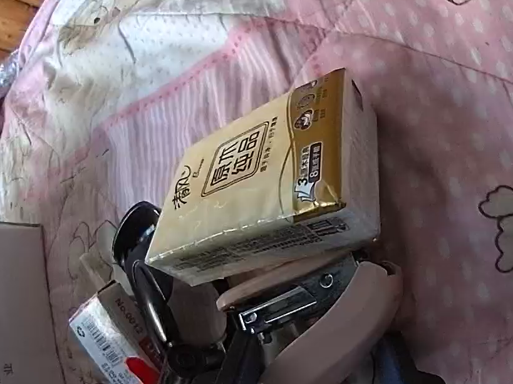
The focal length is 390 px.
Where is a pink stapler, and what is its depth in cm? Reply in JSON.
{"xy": [282, 308], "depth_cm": 12.3}
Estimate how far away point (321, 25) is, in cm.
13.9
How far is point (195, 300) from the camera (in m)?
0.146
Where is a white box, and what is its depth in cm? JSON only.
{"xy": [0, 350], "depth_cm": 19.5}
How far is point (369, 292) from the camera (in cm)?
10.8
